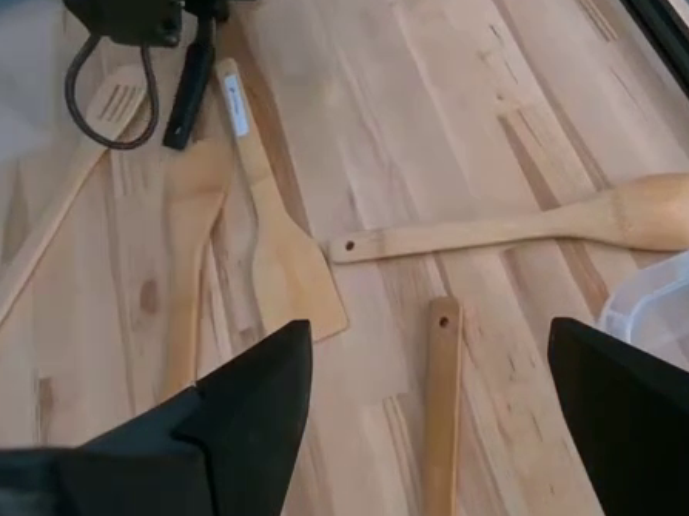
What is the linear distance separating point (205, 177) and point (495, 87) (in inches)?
10.76

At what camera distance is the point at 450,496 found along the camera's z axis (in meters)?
0.32

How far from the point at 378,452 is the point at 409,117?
0.28 metres

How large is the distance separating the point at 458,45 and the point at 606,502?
438 mm

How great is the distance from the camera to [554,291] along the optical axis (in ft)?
1.15

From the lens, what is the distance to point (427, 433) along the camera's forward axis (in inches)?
13.46

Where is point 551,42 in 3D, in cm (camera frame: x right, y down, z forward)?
(18.1, -19.0, 41.8)

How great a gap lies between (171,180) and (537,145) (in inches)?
13.00

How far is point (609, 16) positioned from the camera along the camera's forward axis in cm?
41.0

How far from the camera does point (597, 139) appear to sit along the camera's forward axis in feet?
1.24

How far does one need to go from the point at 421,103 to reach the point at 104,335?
1.120 feet

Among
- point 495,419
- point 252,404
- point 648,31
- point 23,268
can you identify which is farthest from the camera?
point 23,268

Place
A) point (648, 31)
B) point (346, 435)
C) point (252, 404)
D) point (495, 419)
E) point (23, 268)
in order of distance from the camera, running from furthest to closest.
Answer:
point (23, 268)
point (648, 31)
point (346, 435)
point (495, 419)
point (252, 404)

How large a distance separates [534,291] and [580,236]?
5.4cm

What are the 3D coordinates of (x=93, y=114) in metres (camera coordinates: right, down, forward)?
(-0.259, -0.149, 0.540)

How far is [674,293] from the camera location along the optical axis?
196 mm

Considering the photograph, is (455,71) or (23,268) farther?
(23,268)

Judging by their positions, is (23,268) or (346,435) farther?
(23,268)

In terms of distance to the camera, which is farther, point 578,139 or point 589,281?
point 578,139

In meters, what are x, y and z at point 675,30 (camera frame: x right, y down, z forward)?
(0.268, -0.185, 0.375)

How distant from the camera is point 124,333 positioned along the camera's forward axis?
445 millimetres

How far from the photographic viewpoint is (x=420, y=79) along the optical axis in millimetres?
444

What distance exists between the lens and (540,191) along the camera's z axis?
378mm
